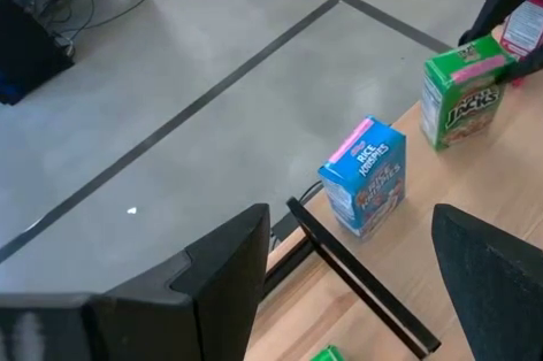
Of the two candidates, the blue box located at (361, 173) and the green cereal box located at (461, 94), the one nearest the TCP is the blue box.
